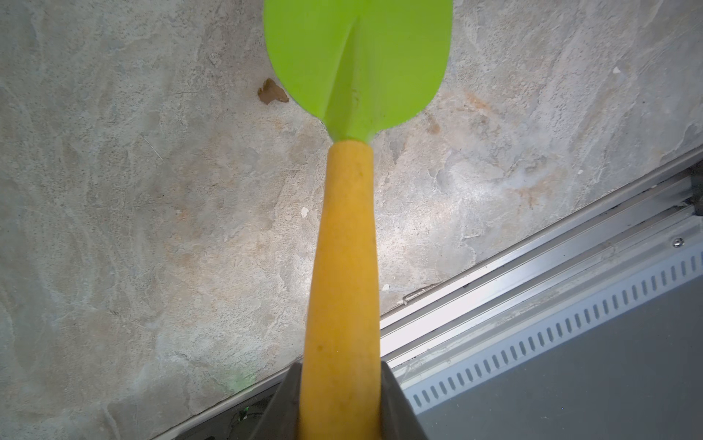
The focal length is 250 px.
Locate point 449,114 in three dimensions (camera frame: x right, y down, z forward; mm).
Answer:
(94, -96, 216)

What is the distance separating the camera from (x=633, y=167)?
240mm

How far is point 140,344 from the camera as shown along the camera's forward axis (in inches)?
9.73

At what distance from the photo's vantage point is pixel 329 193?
76 millimetres

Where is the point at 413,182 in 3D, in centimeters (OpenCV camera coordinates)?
(6.6, -4.2, 22.8)

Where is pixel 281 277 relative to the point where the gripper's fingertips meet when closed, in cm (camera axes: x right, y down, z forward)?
(-6.0, -0.8, 14.6)

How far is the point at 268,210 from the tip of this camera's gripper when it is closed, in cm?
16.1

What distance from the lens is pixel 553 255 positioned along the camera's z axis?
256mm

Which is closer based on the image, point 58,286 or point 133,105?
point 133,105

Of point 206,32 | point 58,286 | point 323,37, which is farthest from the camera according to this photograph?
point 58,286

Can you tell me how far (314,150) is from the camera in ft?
0.705

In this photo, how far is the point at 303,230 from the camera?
0.231 metres

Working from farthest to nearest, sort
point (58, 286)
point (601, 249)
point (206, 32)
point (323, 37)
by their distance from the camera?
point (601, 249)
point (58, 286)
point (206, 32)
point (323, 37)

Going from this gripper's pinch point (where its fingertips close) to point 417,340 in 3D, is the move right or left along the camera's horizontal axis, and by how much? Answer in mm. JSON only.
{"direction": "right", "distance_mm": 83}

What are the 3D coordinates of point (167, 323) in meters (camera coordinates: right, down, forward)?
(-0.173, 0.085, 0.244)

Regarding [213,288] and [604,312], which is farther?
[604,312]

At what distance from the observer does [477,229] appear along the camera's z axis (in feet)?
0.801

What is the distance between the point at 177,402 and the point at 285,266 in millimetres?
189

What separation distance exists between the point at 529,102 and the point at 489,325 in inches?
8.27

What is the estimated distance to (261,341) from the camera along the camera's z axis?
25.6cm

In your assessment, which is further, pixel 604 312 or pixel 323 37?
pixel 604 312

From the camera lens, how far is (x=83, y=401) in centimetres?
25.8

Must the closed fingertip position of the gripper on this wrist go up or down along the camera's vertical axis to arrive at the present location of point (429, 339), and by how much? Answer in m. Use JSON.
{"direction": "down", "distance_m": 0.060}

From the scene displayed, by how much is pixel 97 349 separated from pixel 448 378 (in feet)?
1.220

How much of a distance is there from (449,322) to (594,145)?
21.0cm

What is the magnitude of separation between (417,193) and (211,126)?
0.618ft

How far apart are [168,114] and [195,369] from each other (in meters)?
0.231
